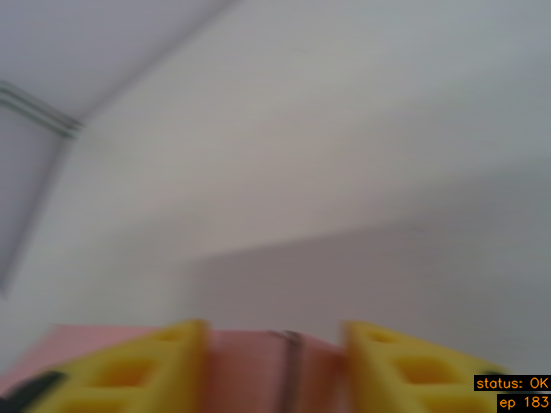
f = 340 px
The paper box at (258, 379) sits 16 mm from the gripper's fingertips.
